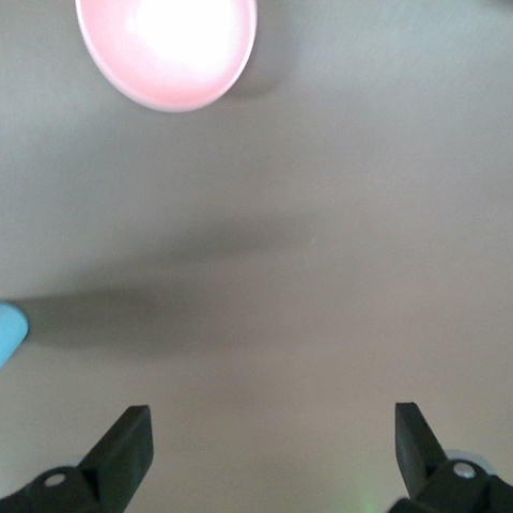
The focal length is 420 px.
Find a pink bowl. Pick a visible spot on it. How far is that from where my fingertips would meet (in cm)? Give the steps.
Where the fingertips would meet: pixel (275, 408), depth ≈ 16.4 cm
Pink bowl: pixel (168, 47), depth ≈ 35.9 cm
Ahead = object depth − fingertip depth = 35.9 − 16.4 = 19.5 cm
Right of the fingertips ≈ -10.7 cm
Down from the fingertips ≈ -24.4 cm
Distance = √(ahead² + right² + down²) = √(19.5² + (-10.7)² + (-24.4)²) = 33.0 cm
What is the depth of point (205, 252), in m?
0.454
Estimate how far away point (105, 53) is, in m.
0.333
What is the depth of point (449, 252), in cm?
44.1
